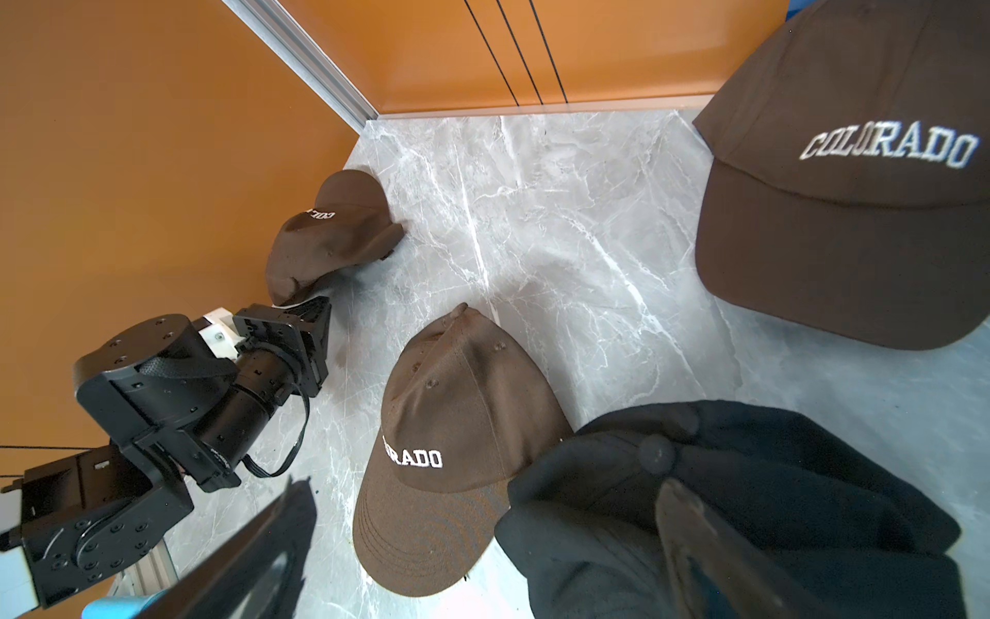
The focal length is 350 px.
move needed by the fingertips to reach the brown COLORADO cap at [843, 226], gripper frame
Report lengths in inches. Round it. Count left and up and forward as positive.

(-9, +1, +6)

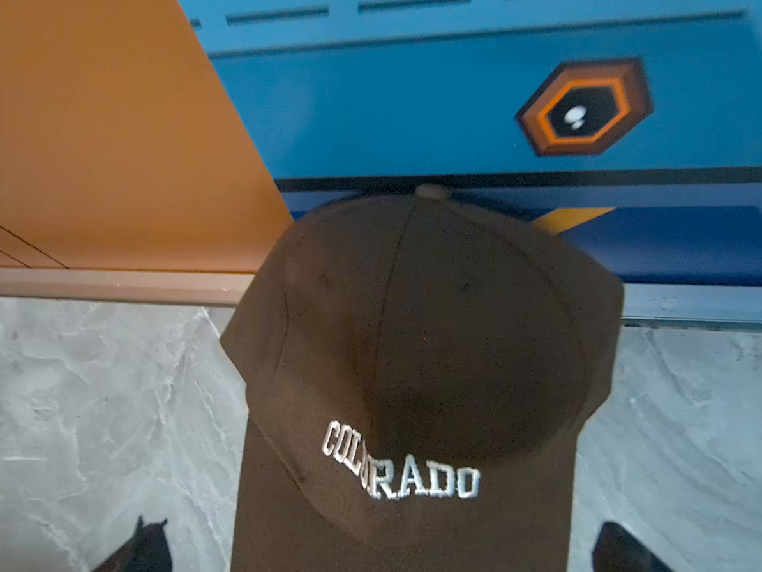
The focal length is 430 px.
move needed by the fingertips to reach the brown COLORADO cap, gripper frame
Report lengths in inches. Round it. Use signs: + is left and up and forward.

(-1, +0, +3)

